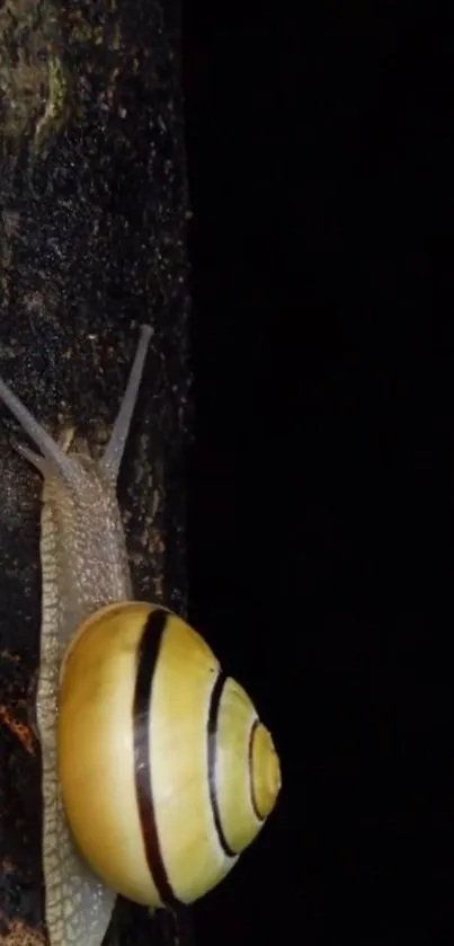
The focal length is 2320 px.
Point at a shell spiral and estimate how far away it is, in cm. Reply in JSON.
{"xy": [159, 756], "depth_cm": 15.8}
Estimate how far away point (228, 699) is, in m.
0.164
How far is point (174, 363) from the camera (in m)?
0.193
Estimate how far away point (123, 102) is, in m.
0.178
